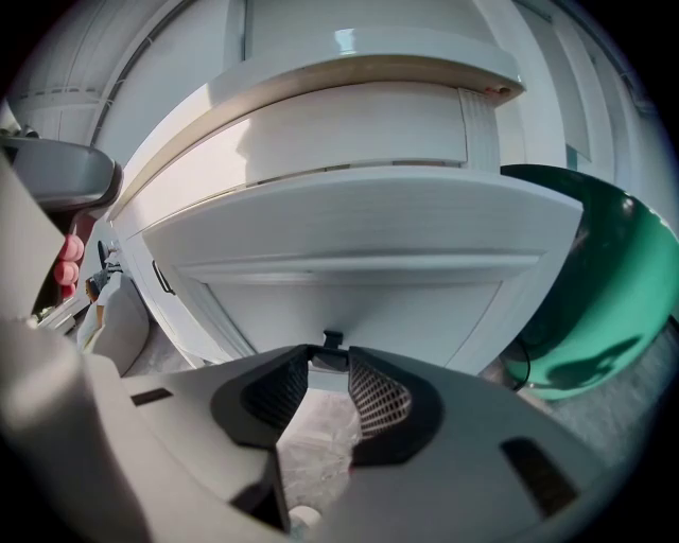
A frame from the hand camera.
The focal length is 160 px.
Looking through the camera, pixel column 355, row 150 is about 14 centimetres away.
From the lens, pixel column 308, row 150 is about 15 centimetres away.
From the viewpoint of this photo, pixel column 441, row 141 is 12 centimetres away.
